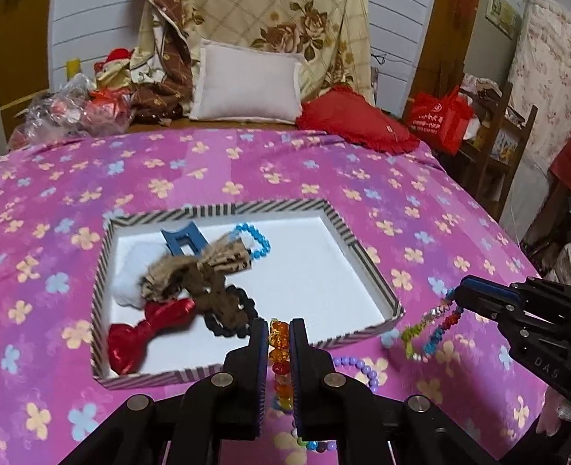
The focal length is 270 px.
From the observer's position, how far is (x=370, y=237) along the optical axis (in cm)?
44.3

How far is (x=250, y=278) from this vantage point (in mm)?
329

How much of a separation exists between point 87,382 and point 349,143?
836mm

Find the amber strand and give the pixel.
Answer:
[279,358]

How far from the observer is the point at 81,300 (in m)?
0.256

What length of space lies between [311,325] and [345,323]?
0.042 meters

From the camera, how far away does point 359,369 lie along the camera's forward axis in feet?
0.848

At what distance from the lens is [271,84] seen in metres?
0.916

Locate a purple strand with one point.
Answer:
[359, 364]

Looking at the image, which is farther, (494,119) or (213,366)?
(494,119)

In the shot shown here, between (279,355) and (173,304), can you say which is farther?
(173,304)

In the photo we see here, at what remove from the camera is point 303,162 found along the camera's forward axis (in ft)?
2.039

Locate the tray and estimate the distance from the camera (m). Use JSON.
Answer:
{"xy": [373, 269], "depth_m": 0.336}

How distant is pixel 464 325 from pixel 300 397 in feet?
1.218

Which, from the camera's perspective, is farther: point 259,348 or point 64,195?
point 64,195

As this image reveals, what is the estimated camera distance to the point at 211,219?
1.255 feet

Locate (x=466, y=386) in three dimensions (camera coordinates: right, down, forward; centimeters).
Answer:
(23.2, 18.7, 24.7)

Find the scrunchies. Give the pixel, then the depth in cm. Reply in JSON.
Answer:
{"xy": [208, 287], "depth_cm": 28.5}

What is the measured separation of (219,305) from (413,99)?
1.515 metres

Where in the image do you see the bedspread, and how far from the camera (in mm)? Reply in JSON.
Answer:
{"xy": [235, 171], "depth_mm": 517}

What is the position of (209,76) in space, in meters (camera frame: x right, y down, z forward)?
(-0.275, -0.582, 0.864)

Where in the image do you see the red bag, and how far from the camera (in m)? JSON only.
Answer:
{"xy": [439, 119], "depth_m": 1.112}

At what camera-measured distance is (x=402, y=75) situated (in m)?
1.180
